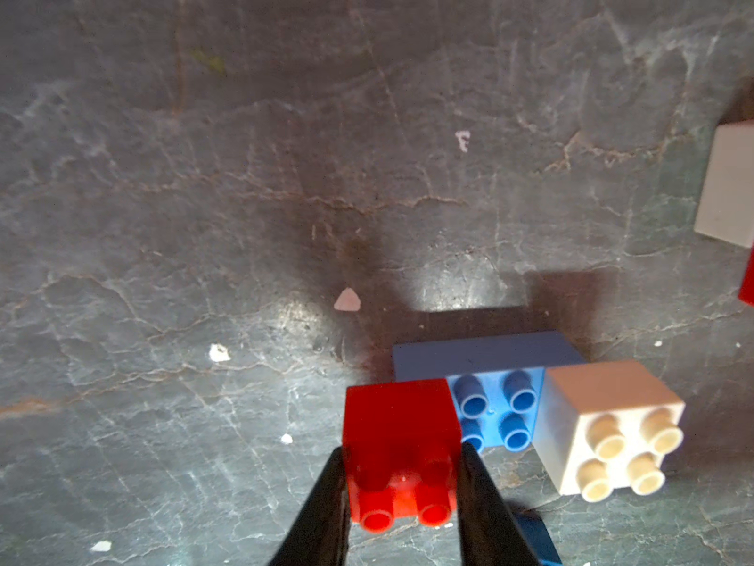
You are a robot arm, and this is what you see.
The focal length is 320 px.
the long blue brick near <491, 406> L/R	right
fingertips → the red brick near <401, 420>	2 cm
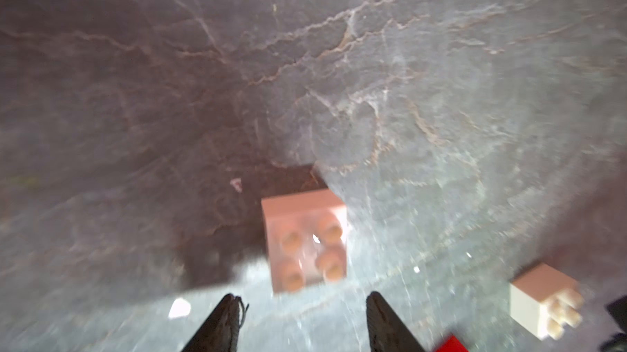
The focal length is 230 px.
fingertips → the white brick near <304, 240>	3 cm
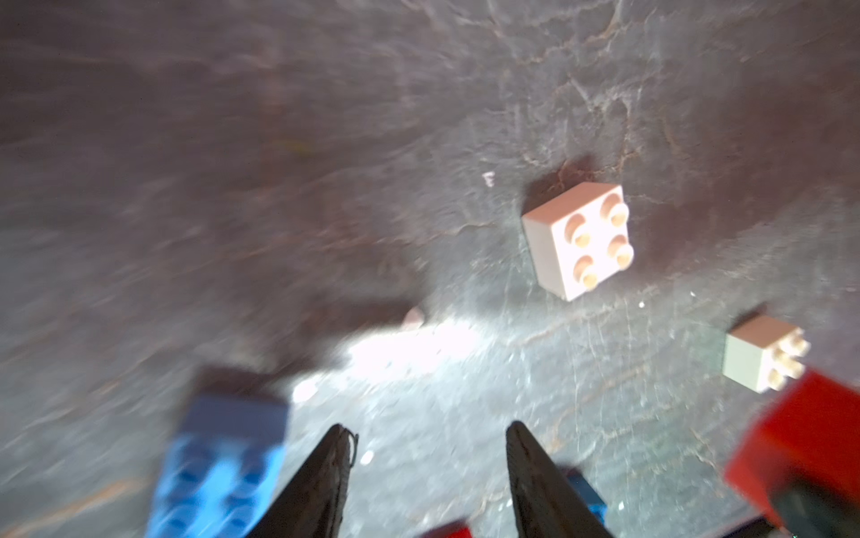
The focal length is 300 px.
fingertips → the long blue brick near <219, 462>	6 cm
